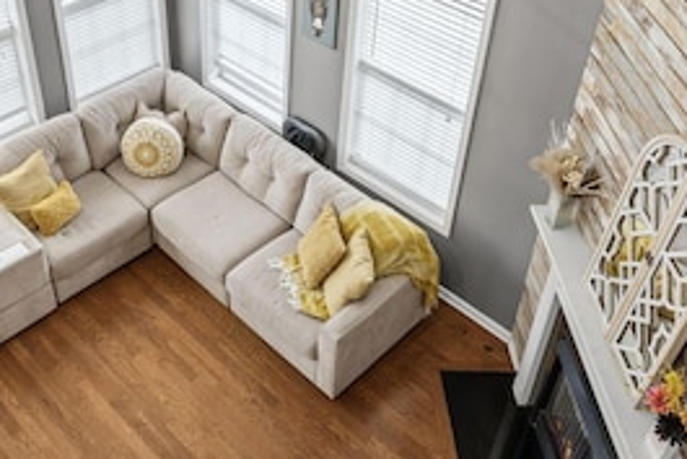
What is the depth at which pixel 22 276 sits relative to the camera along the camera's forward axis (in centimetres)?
535

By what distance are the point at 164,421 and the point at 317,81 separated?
2.51m

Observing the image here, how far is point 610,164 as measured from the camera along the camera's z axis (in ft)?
13.3

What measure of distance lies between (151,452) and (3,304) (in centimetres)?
136

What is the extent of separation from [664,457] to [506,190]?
2170 millimetres

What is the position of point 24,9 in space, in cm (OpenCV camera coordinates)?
(-227, -156, 572)

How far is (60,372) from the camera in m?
5.42

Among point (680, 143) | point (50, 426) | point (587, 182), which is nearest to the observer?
point (680, 143)

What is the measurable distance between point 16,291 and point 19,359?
0.44m

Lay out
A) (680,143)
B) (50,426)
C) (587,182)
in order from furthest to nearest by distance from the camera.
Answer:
(50,426) → (587,182) → (680,143)

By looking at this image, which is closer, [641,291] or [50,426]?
[641,291]

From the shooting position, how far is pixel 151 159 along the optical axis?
6.24 metres

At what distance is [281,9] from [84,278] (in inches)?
93.1

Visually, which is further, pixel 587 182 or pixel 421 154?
pixel 421 154

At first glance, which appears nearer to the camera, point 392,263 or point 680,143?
point 680,143

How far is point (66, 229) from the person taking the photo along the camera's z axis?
19.0 feet

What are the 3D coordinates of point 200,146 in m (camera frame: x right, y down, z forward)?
(-1.11, -0.65, 6.49)

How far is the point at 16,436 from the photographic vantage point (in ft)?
16.6

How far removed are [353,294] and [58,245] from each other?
6.74 feet

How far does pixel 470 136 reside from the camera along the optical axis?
5.28m

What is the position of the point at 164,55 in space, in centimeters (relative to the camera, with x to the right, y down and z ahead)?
(-152, -147, 695)

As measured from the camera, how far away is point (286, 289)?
5461 millimetres

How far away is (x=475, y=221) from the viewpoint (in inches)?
221
